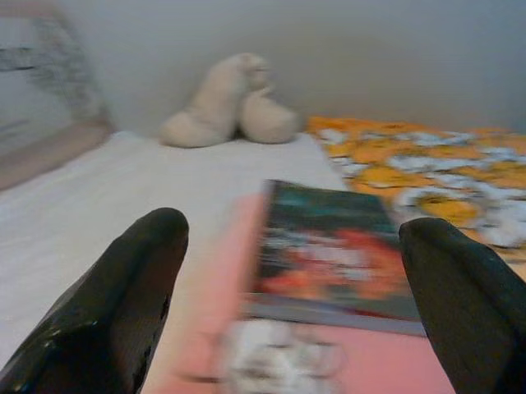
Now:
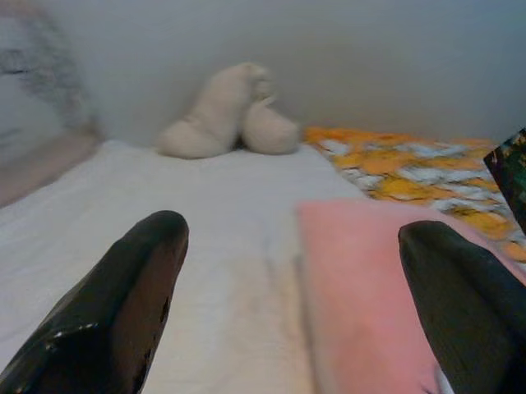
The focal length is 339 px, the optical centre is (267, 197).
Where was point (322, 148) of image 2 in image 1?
[318, 138]
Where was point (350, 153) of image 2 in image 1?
[345, 141]
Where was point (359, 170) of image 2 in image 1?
[348, 158]
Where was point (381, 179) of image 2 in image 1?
[365, 167]
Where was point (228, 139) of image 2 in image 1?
[226, 128]
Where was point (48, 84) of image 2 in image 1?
[58, 79]
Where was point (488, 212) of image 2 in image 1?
[460, 200]
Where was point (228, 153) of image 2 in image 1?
[225, 142]
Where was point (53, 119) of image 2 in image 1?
[62, 111]
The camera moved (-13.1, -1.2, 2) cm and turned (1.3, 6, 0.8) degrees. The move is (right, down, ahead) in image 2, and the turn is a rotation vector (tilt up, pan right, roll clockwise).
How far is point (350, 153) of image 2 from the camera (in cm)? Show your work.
Match in image 1: (345, 141)
Lens distortion: small
Without the rotation = (345, 141) rotated by (-1.3, -6, -0.8) degrees = (307, 149)
Parallax in x = 307 − 350 = -43 px
Pixels from centre = 307 − 267 = 40 px
Depth = (focal length × move right − pixels from centre × move ahead) ÷ parallax = (339 × (-13.1) − 40 × 2) ÷ (-43) = (-4440.9 − 80) ÷ (-43) = -4520.9 ÷ (-43) = 105.1 cm
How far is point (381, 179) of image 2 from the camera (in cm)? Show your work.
Match in image 1: (365, 167)
Lens distortion: small
Without the rotation = (365, 167) rotated by (-1.3, -6, -0.8) degrees = (327, 174)
Parallax in x = 327 − 381 = -54 px
Pixels from centre = 327 − 267 = 60 px
Depth = (focal length × move right − pixels from centre × move ahead) ÷ parallax = (339 × (-13.1) − 60 × 2) ÷ (-54) = (-4440.9 − 120) ÷ (-54) = -4560.9 ÷ (-54) = 84.5 cm
